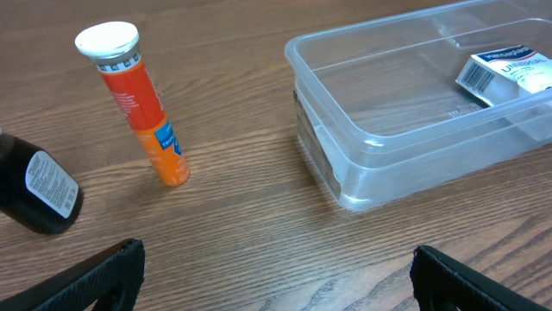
Q: Can you work out the 3D position of the dark bottle relative to the camera? Please use x forward, y right, z up and give the numbers in cm.
A: (20.3, -17.4, -2.8)
